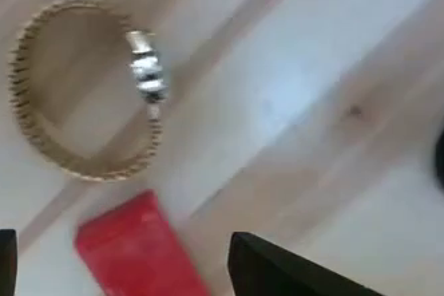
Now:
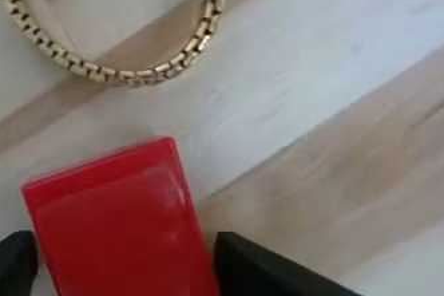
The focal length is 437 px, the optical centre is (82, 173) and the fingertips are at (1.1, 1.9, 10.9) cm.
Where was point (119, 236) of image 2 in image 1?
[131, 261]
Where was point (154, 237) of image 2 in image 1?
[155, 255]
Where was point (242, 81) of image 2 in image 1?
[192, 146]
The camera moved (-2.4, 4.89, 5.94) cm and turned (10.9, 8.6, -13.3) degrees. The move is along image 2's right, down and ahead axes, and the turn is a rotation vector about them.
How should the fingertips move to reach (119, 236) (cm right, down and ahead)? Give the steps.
In image 1: (131, 261)
Lens distortion: small
Without the rotation = (131, 261) rotated by (-10.9, -8.6, 13.3) degrees = (34, 353)
Shift in y = 353 - 236 = 117 px
Pixels from centre = 353 - 173 = 180 px
Depth = (focal length · move down - pixels from centre · move ahead) / shift = (437 · 4.89 - 180 · 5.94) / 117 = (2136.93 - 1069.2) / 117 = 1067.73 / 117 = 9.1 cm
Right of the camera = (x - centre x) · depth / focal length = (119 - 82) · 9.1 / 437 = 0.8 cm
Down from the camera = (y - centre y) · depth / focal length = (236 - 173) · 9.1 / 437 = 1.3 cm
Offset = (right, down, depth) - fingertips = (0.8, 1.3, 9.1) - (1.1, 1.9, 10.9) = (-0.3, -0.6, -1.8) cm
Between the fingers? maybe
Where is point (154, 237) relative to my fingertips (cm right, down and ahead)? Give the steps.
In image 1: (155, 255)
Lens distortion: small
Without the rotation = (155, 255) rotated by (-10.9, -8.6, 13.3) degrees = (60, 351)
Shift in y = 351 - 237 = 114 px
Pixels from centre = 351 - 173 = 178 px
Depth = (focal length · move down - pixels from centre · move ahead) / shift = (437 · 4.89 - 178 · 5.94) / 114 = (2136.93 - 1057.32) / 114 = 1079.61 / 114 = 9.5 cm
Right of the camera = (x - centre x) · depth / focal length = (154 - 82) · 9.5 / 437 = 1.6 cm
Down from the camera = (y - centre y) · depth / focal length = (237 - 173) · 9.5 / 437 = 1.4 cm
Offset = (right, down, depth) - fingertips = (1.6, 1.4, 9.5) - (1.1, 1.9, 10.9) = (0.5, -0.5, -1.4) cm
Between the fingers? yes
